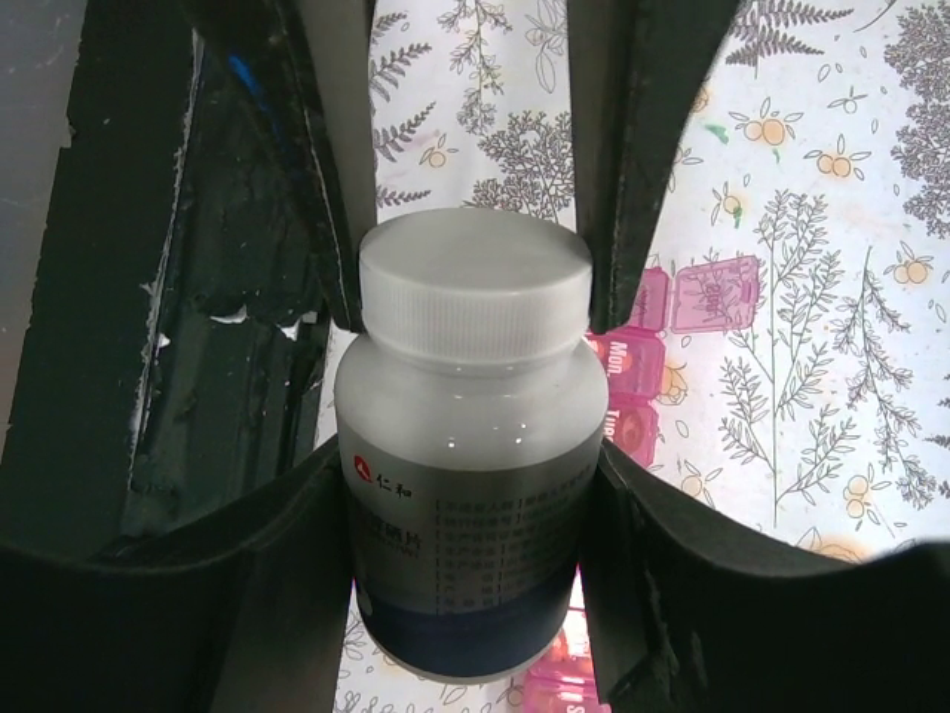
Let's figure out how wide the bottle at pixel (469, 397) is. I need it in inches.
approx. 1.8 in
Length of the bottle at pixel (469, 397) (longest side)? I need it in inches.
approx. 3.6 in
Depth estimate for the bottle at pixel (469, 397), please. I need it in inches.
approx. 3.6 in
